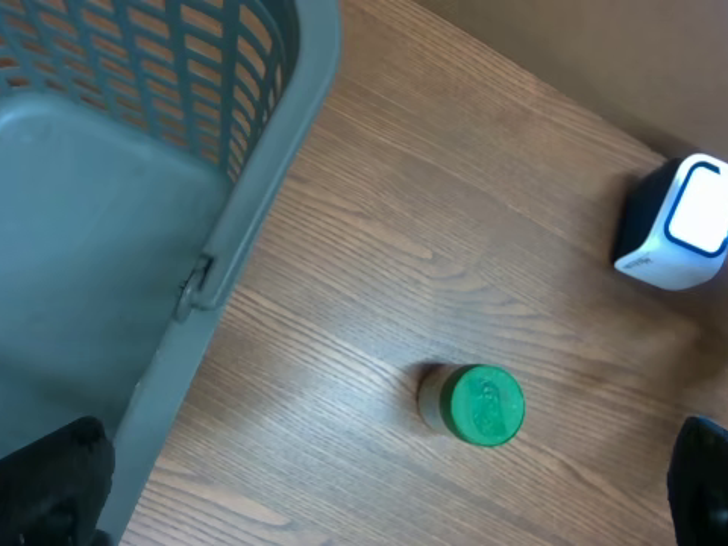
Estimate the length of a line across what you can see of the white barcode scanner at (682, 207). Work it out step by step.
Physical span ≈ 14.5 cm
Opposite edges: (661, 288), (697, 153)
Span in pixels = √((697 - 661)² + (288 - 153)²) = 140 px
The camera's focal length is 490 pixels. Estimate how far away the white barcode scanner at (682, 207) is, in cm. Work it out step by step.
Depth = focal length × physical span / span in pixels = 490 × 14.5 / 140 = 50.8 cm
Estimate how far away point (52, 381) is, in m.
0.41
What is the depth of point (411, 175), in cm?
51.6
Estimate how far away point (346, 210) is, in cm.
49.4
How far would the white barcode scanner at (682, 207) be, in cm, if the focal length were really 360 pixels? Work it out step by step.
Depth = focal length × physical span / span in pixels = 360 × 14.5 / 140 = 37.3 cm
